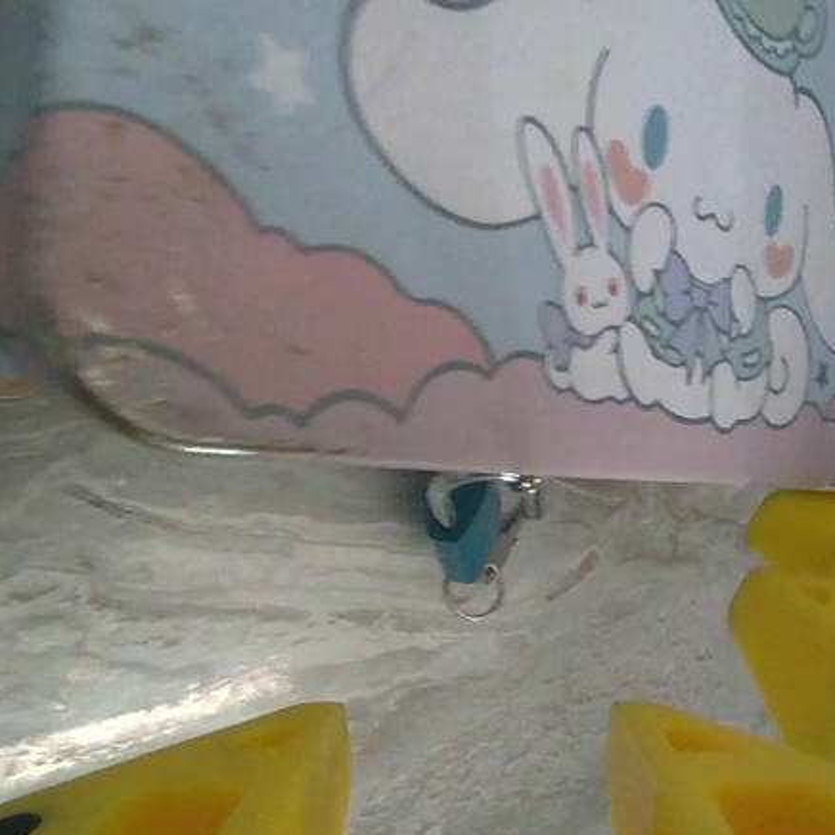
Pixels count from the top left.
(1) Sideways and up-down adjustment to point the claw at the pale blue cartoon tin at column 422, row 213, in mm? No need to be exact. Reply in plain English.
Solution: Lining the jaws up with the pale blue cartoon tin at column 422, row 213 requires a translation of 5 mm to the left and 61 mm up.
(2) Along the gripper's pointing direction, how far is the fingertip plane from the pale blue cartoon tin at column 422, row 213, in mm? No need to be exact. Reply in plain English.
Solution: Depth-wise, along the approach, the pale blue cartoon tin at column 422, row 213 lies in front of the fingers by 12 mm.
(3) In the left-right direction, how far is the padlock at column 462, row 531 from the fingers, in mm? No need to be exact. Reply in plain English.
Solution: The arm's lateral step to align the jaws with the padlock at column 462, row 531 is 1 mm to the left.
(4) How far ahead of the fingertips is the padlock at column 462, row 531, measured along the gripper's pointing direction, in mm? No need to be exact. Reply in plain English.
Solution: In the pointing direction, the distance still to close between the jaws and the padlock at column 462, row 531 is 71 mm.
